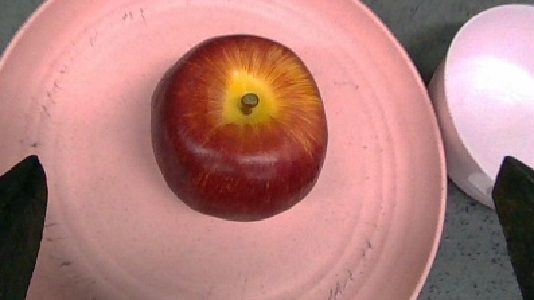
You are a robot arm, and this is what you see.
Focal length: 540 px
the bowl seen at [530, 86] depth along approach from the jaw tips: 198mm
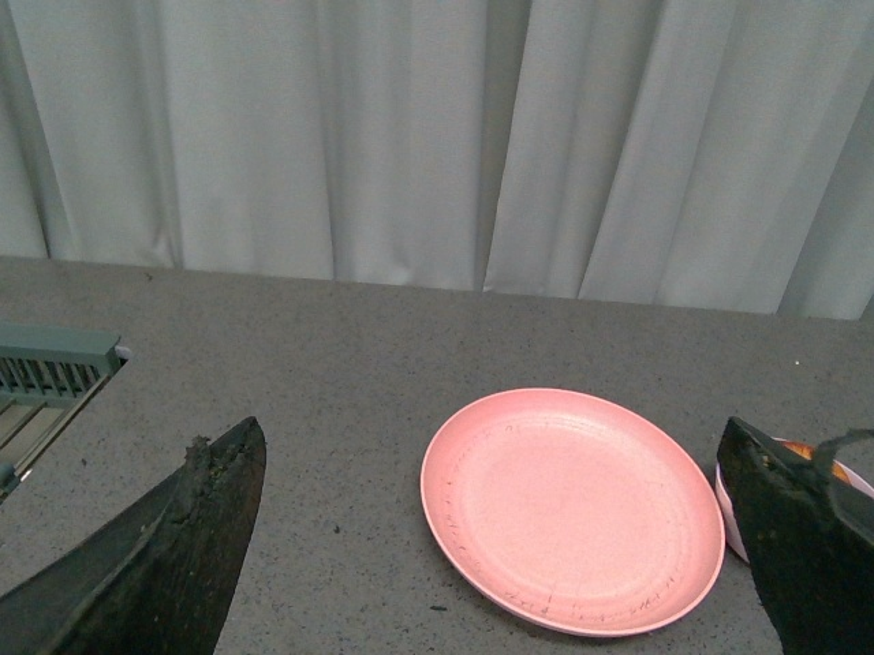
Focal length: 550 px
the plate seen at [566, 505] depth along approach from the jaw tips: 223mm
